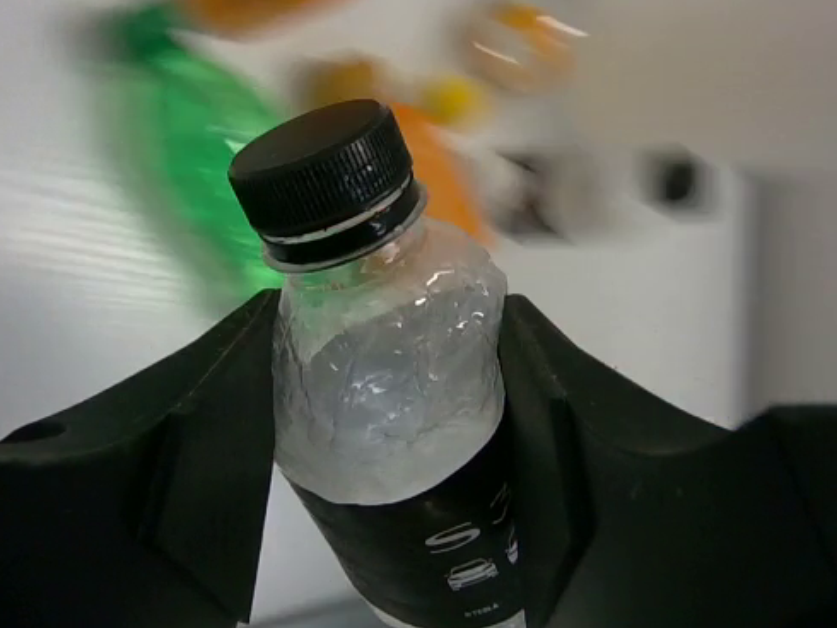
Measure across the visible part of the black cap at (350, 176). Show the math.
Physical size ~ 3.1 cm
Endpoints: (248, 218), (408, 154)
Size in pixels = sqrt((408 - 248)**2 + (218 - 154)**2) = 172 px
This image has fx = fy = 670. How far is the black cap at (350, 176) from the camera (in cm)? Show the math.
Depth = focal length * physical size / size in pixels = 670 * 3.1 / 172 = 12.1 cm
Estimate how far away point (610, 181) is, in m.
0.35
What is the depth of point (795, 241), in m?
0.77
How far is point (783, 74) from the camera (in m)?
0.40
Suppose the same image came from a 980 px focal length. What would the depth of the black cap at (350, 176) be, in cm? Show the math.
Depth = focal length * physical size / size in pixels = 980 * 3.1 / 172 = 17.7 cm
